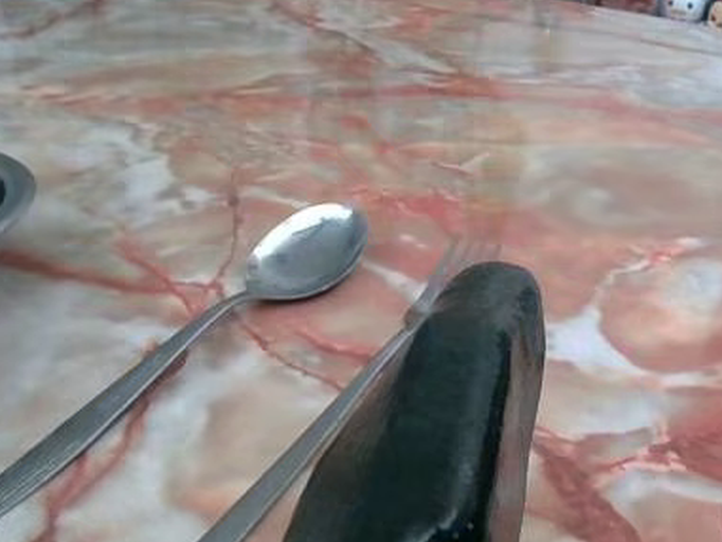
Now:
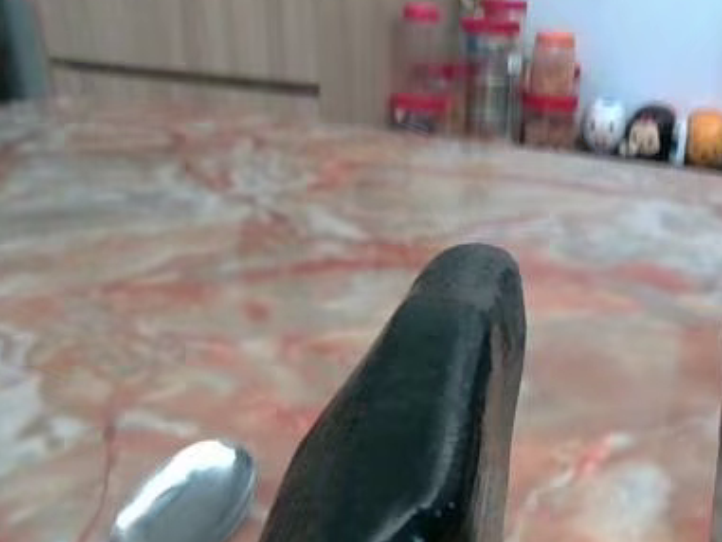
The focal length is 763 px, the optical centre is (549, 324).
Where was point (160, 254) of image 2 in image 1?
[260, 72]
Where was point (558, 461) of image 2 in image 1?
[634, 252]
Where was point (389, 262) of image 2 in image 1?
[473, 92]
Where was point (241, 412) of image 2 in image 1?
[347, 195]
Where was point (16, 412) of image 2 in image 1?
[151, 180]
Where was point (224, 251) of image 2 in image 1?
[319, 73]
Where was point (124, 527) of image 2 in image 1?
[260, 257]
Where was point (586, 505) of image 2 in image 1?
[659, 285]
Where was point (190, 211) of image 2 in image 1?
[284, 40]
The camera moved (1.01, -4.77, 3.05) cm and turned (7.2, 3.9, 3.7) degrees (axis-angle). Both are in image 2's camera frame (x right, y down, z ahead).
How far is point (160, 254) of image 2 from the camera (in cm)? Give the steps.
In image 1: (260, 72)
Lens distortion: small
Corrected for the turn = (260, 72) rotated by (-7.2, -3.9, -3.7) degrees = (196, 189)
Parallax in y = 189 − 254 = -65 px
Pixels from centre = 189 − 324 = -135 px
Depth = (focal length × move down − pixels from centre × move ahead) ÷ parallax = (763 × (-4.77) − (-135) × 3.05) ÷ (-65) = (-3639.51 − (-411.75)) ÷ (-65) = -3227.76 ÷ (-65) = 49.7 cm
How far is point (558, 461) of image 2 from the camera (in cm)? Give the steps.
In image 1: (634, 252)
Lens distortion: small
Corrected for the turn = (634, 252) rotated by (-7.2, -3.9, -3.7) degrees = (580, 345)
Parallax in y = 345 − 461 = -116 px
Pixels from centre = 345 − 324 = 21 px
Depth = (focal length × move down − pixels from centre × move ahead) ÷ parallax = (763 × (-4.77) − 21 × 3.05) ÷ (-116) = (-3639.51 − 64.05) ÷ (-116) = -3703.56 ÷ (-116) = 31.9 cm
